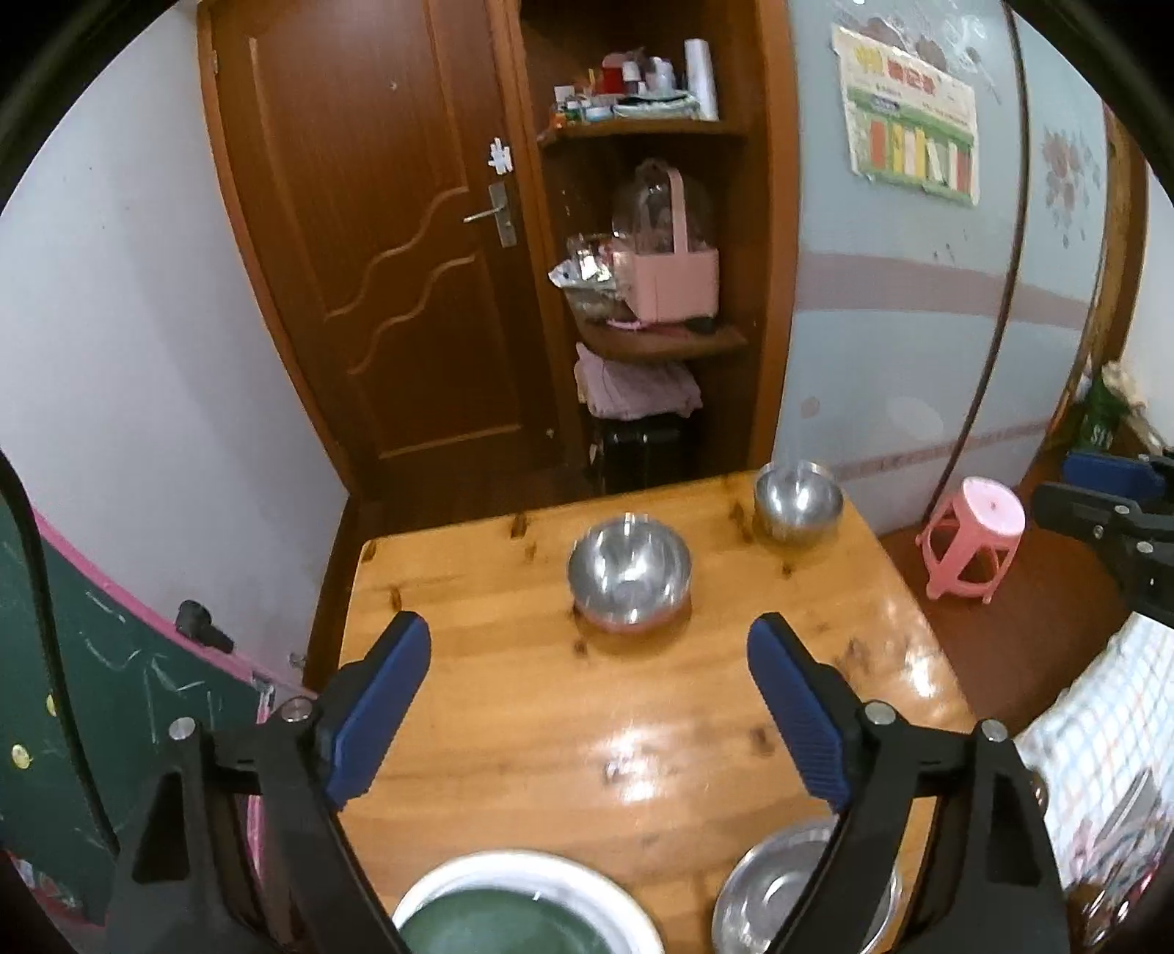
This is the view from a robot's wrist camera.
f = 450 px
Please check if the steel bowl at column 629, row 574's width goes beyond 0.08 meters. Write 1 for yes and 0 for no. 1
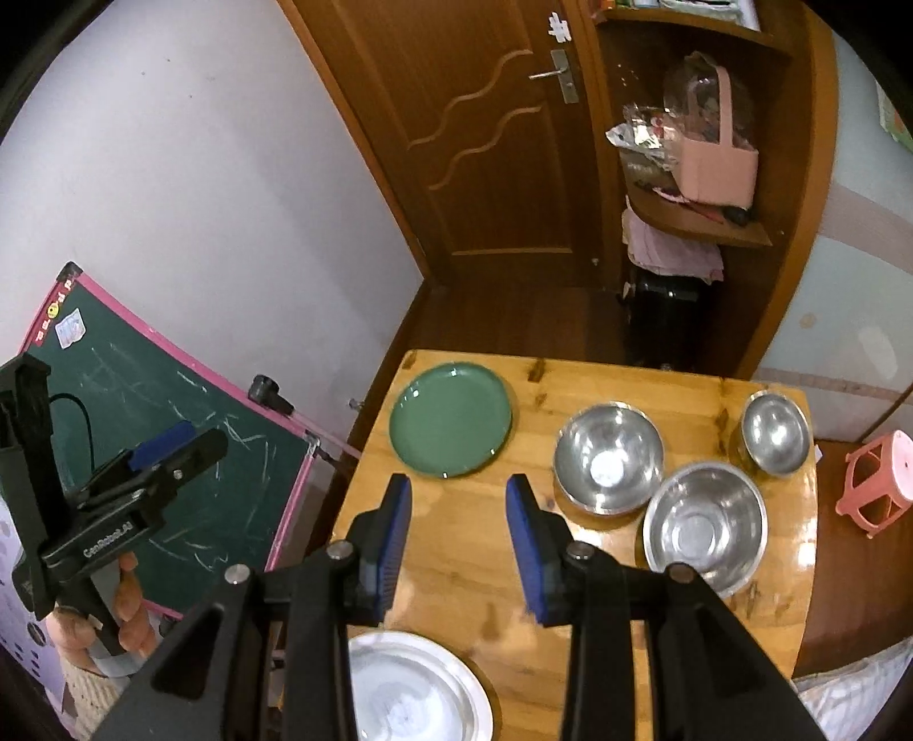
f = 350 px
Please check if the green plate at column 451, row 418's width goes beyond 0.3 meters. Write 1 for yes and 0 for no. 0
